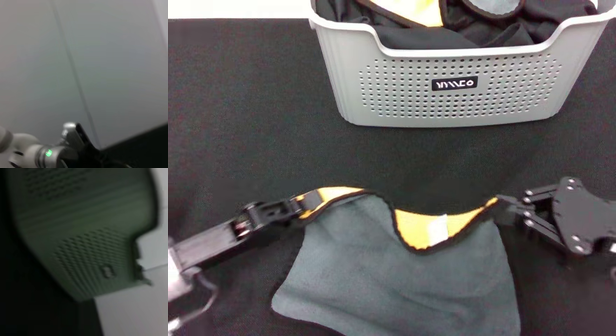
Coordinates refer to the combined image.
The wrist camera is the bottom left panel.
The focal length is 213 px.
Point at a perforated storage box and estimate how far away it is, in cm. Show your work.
Pixel: (85, 248)
Edge pixels: (18, 234), (142, 234)
Apparent span = 142 - 18 = 124 px
True span ~ 17.4 cm
Depth = focal length * true span / apparent span = 213 * 17.4 / 124 = 29.9 cm
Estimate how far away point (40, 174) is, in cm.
28.7
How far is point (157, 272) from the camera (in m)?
0.991
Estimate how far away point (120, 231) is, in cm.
30.0
